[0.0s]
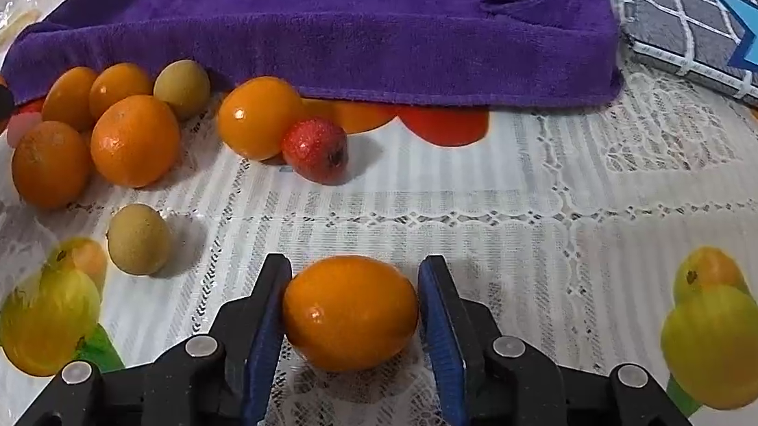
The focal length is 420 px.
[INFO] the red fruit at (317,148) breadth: 0.9 inches
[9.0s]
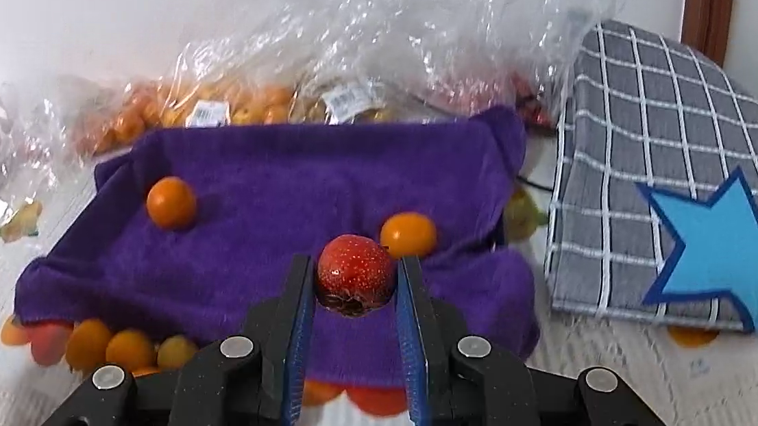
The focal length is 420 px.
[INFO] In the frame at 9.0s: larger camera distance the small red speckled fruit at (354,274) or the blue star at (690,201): the blue star
